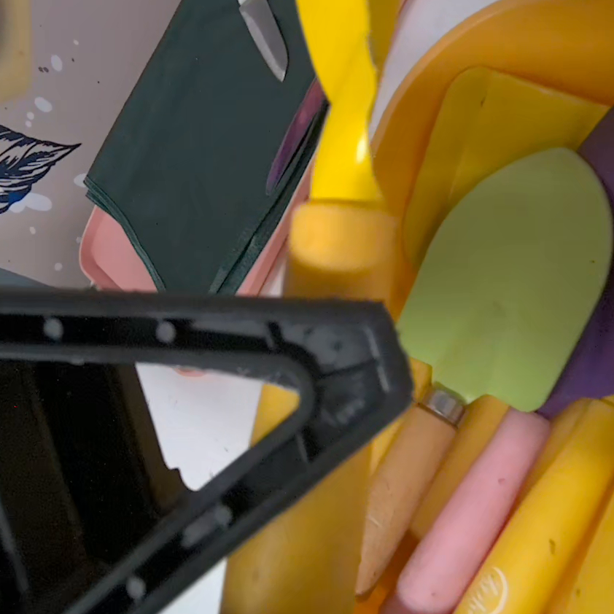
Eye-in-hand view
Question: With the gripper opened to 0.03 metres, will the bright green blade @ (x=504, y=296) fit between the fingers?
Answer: No.

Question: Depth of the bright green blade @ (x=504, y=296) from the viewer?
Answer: The depth is 198 millimetres.

